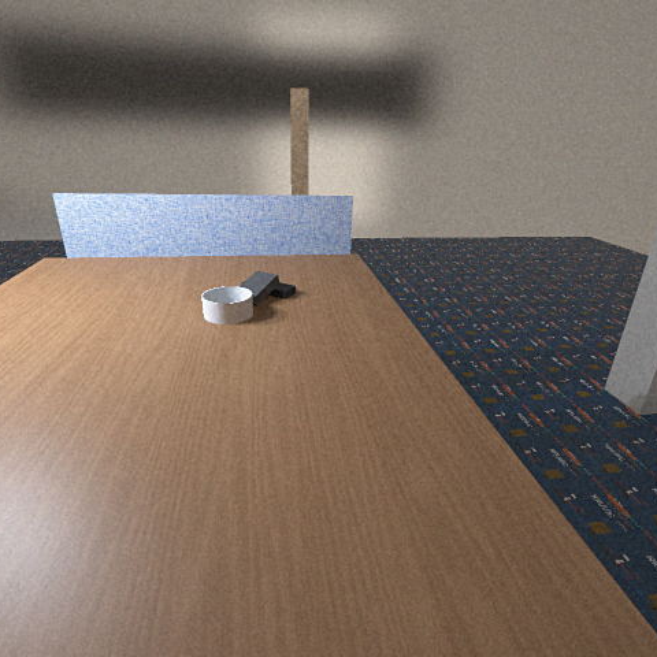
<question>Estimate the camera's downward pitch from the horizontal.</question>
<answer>24 deg</answer>
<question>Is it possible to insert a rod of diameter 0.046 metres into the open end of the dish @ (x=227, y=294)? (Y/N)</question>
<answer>Y</answer>
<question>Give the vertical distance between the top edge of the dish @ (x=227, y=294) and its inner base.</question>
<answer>0.037 metres</answer>
